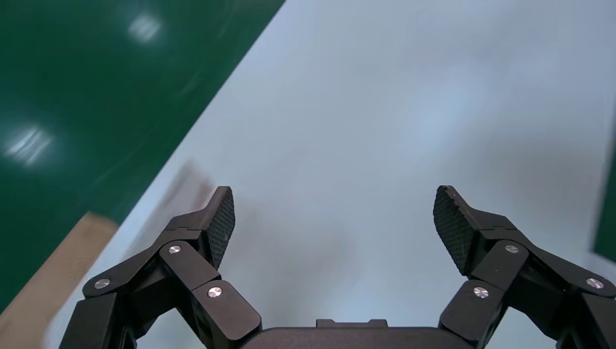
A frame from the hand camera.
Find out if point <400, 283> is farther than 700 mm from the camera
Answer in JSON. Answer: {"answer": false}
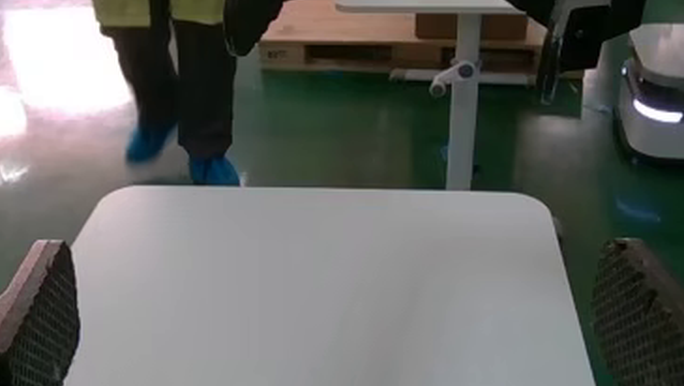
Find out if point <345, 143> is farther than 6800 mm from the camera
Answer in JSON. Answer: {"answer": false}
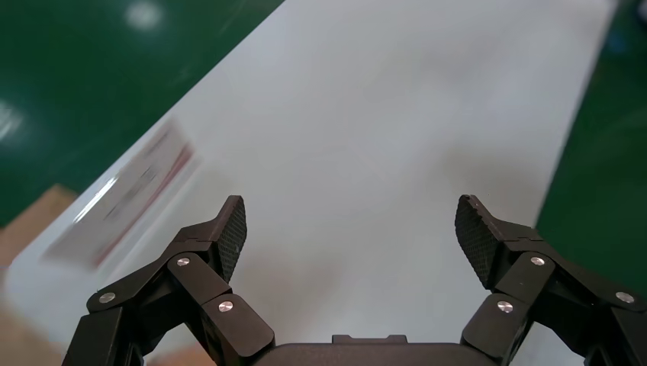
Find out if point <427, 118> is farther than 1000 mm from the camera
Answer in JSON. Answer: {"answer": false}
